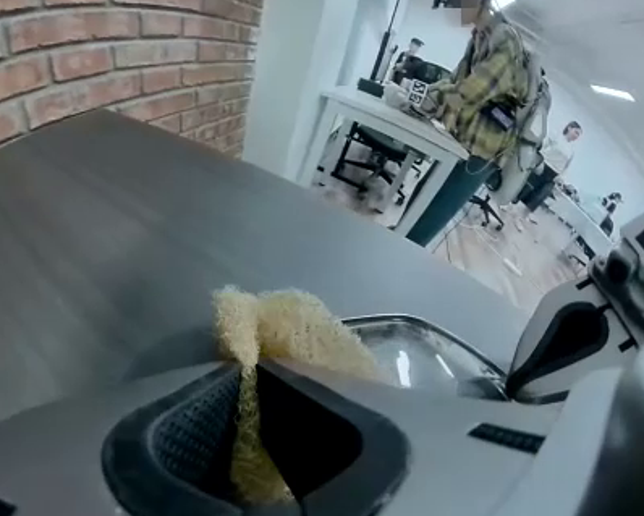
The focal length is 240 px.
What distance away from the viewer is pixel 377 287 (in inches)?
8.65

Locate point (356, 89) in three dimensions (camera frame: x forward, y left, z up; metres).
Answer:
(1.198, -0.237, 0.900)

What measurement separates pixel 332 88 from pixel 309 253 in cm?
104.5

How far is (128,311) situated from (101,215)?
0.10 metres

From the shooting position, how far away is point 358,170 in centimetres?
223.4

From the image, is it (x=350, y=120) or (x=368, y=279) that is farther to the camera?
(x=350, y=120)

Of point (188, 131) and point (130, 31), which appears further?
point (188, 131)

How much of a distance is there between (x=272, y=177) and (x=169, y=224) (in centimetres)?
14.2

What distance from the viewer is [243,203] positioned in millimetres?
225

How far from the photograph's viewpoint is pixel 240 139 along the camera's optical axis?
0.83m

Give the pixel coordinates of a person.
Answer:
(487, 68)

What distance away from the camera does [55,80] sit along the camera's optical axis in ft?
0.53

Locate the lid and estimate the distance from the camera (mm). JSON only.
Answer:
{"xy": [426, 356], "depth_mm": 190}

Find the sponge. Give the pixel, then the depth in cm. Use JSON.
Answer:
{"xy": [285, 325], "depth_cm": 12.3}

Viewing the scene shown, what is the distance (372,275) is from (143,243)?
19.6 centimetres

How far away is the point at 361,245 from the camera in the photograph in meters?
0.25

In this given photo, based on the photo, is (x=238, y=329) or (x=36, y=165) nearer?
(x=238, y=329)

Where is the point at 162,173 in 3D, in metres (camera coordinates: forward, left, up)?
(0.209, 0.164, 0.090)

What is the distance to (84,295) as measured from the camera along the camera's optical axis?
4.22 inches

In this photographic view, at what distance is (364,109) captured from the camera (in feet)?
2.81
